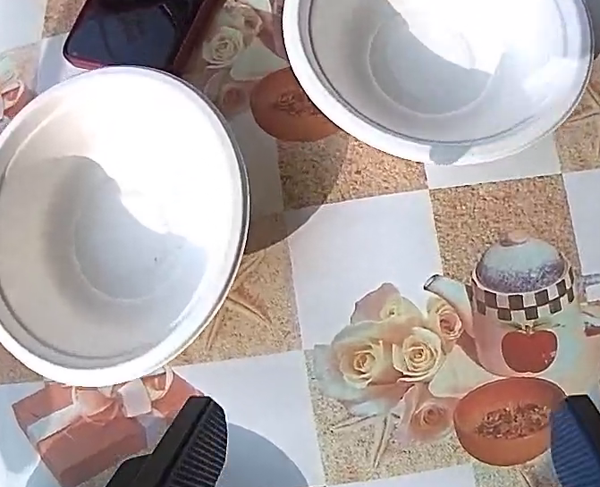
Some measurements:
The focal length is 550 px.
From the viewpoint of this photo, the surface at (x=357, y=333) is 0.23 metres away.
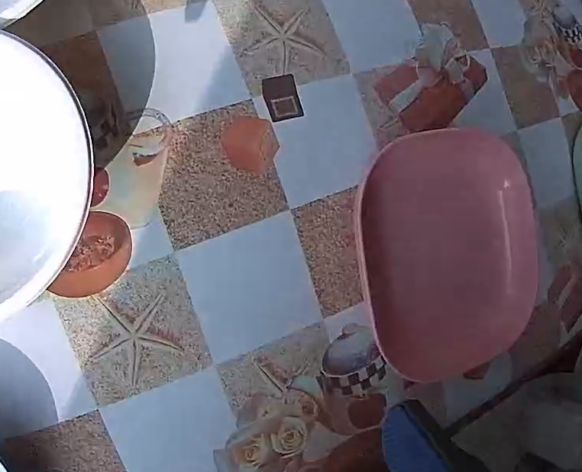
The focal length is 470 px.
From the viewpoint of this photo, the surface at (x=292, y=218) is 0.25 metres away.
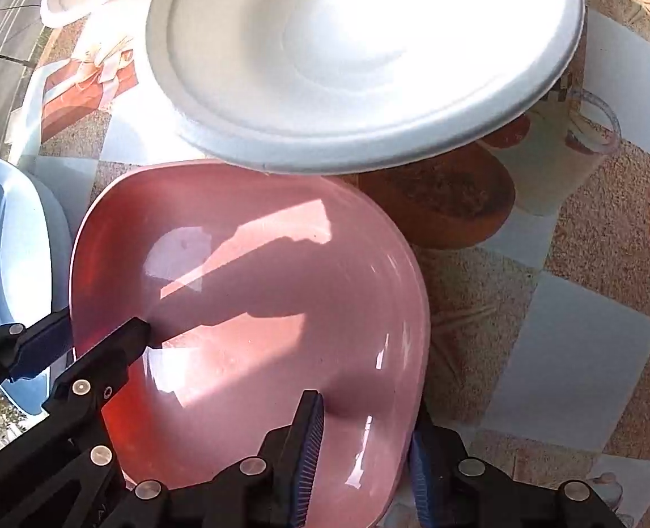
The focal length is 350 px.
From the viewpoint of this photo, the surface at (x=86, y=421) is 0.08 metres away.
